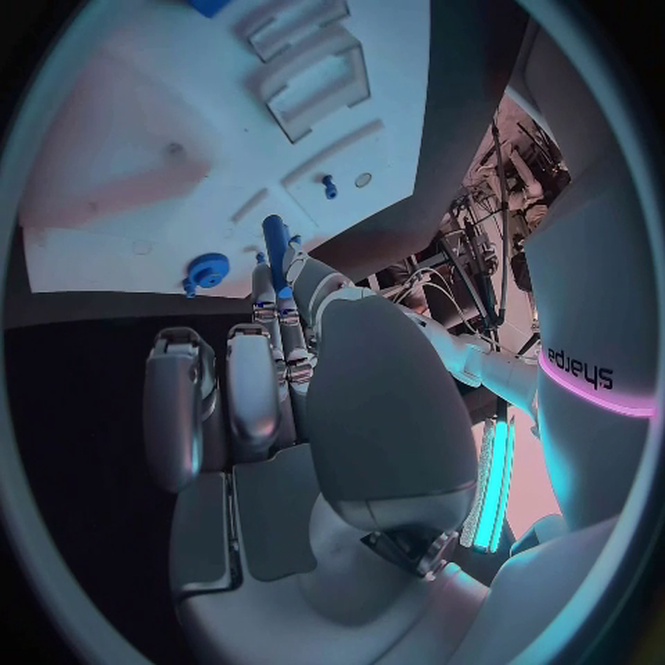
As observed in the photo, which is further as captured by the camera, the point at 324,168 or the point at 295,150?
the point at 324,168

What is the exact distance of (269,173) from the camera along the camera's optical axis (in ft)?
0.490

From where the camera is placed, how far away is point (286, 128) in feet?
0.323

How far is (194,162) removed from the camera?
0.331 ft

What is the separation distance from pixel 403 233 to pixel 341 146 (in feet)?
1.107

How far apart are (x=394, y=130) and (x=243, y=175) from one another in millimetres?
156

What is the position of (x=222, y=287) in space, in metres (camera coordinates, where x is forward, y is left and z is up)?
(0.302, 0.192, 0.065)

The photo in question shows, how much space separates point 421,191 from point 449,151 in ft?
0.285

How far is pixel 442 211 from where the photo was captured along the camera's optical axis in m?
0.369

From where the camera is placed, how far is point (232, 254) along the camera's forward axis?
23.5 cm

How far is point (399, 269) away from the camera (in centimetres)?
164.2

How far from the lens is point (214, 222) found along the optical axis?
0.169 metres

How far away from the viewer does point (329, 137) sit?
0.444 feet

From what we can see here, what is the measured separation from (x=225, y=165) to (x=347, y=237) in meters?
0.261

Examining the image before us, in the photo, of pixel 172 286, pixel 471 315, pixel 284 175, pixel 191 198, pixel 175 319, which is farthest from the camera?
pixel 471 315

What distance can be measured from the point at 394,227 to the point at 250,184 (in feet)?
1.077

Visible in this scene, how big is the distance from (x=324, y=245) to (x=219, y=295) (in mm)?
220

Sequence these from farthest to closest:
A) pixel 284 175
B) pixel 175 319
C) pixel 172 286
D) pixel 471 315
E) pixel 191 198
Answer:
pixel 471 315 → pixel 175 319 → pixel 172 286 → pixel 284 175 → pixel 191 198

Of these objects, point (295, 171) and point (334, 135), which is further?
point (295, 171)

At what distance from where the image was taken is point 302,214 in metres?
0.222

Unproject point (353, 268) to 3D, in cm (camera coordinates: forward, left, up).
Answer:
(53.6, -7.8, 15.2)

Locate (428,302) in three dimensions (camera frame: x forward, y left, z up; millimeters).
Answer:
(1391, -832, 192)

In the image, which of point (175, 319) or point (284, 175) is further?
point (175, 319)
